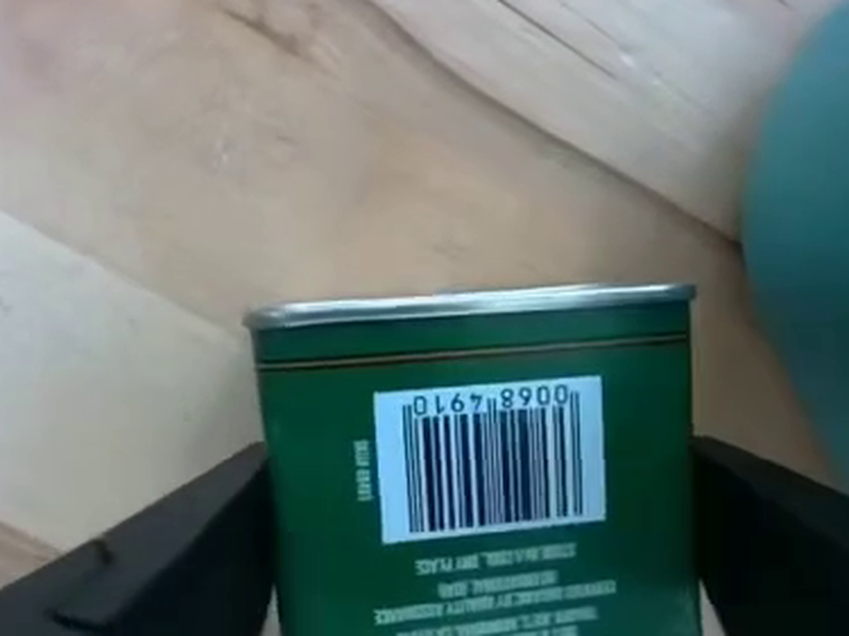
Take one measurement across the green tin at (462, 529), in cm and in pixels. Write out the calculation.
Physical size ≈ 5.4 cm
Endpoints: (277, 534), (691, 525)
Size in pixels = √((691 - 277)² + (534 - 525)²) = 414 px
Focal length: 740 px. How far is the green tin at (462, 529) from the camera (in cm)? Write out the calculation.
Depth = focal length × physical size / size in pixels = 740 × 5.4 / 414 = 9.7 cm
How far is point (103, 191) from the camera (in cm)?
11.5
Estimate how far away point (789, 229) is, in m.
0.11
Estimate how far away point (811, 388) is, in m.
0.12
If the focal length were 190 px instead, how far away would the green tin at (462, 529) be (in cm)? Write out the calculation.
Depth = focal length × physical size / size in pixels = 190 × 5.4 / 414 = 2.5 cm
